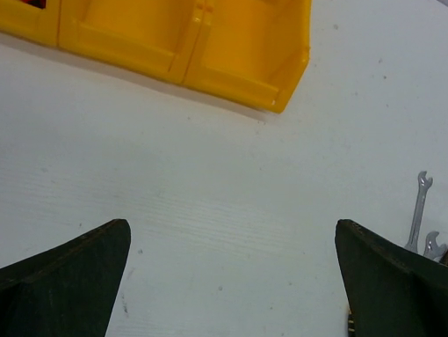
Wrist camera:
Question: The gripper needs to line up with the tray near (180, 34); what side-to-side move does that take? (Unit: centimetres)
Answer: Left 6.0 centimeters

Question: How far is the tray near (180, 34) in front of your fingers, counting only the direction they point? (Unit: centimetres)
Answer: 26.3 centimeters

